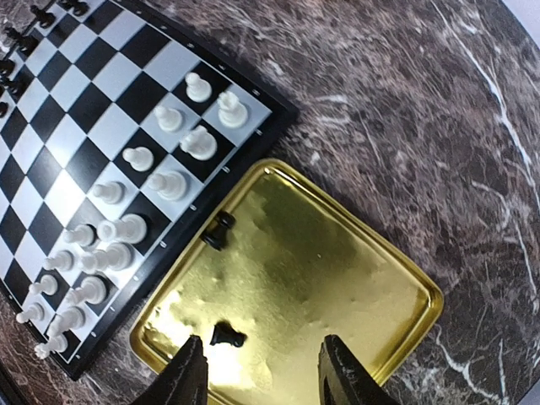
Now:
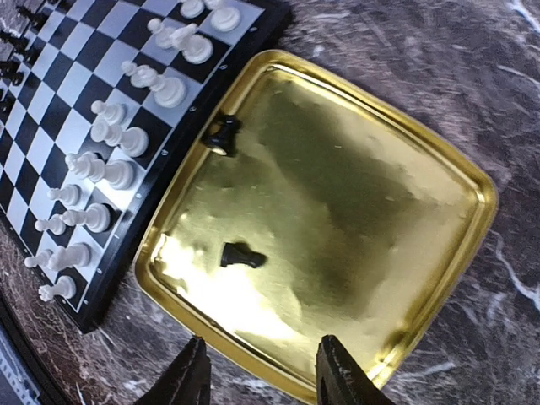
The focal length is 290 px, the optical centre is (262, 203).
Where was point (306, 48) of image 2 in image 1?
[304, 153]
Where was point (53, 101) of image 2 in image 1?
[42, 153]
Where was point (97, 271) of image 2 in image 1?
[91, 334]
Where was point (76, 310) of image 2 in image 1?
[67, 361]
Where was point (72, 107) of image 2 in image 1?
[63, 168]
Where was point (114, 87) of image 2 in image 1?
[111, 160]
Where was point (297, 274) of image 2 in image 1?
[272, 352]
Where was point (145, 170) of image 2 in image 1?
[143, 256]
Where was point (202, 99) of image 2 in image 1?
[203, 200]
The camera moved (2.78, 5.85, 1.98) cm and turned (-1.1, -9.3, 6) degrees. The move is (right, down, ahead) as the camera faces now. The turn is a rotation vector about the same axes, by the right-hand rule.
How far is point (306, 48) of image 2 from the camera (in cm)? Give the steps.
Match in image 1: (304, 153)
Lens distortion: too large to triangulate
Estimated depth ≈ 16.9 cm
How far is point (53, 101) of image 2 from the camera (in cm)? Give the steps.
Match in image 1: (42, 153)
Lens distortion: too large to triangulate
Estimated depth ≈ 18.9 cm
